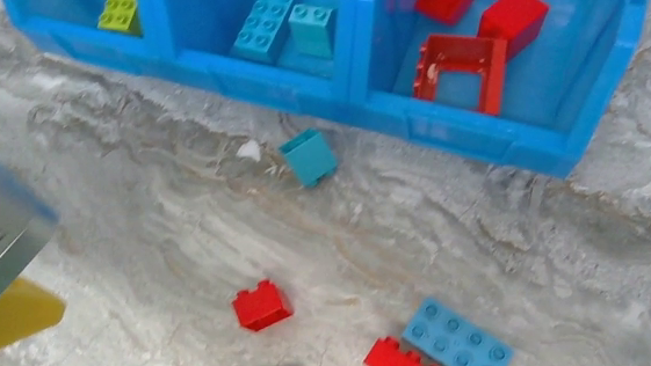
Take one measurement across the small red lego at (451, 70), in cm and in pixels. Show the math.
Physical size ≈ 6.3 cm
Edge pixels: (417, 65), (503, 78)
Size in pixels = √((503 - 417)² + (78 - 65)²) = 87 px
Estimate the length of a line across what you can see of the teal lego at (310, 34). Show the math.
Physical size ≈ 4.0 cm
Edge pixels: (309, 54), (313, 6)
Size in pixels = √((313 - 309)² + (54 - 6)²) = 48 px
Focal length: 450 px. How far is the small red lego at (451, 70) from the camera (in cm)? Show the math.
Distance = focal length × physical size / size in pixels = 450 × 6.3 / 87 = 32.6 cm
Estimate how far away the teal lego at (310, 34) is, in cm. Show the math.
Distance = focal length × physical size / size in pixels = 450 × 4.0 / 48 = 37.5 cm
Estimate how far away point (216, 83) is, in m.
0.352
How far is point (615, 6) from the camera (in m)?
0.255
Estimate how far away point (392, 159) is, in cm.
35.1
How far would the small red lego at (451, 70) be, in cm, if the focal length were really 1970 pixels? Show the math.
Distance = focal length × physical size / size in pixels = 1970 × 6.3 / 87 = 142.7 cm
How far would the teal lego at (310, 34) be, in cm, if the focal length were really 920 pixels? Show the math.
Distance = focal length × physical size / size in pixels = 920 × 4.0 / 48 = 76.7 cm
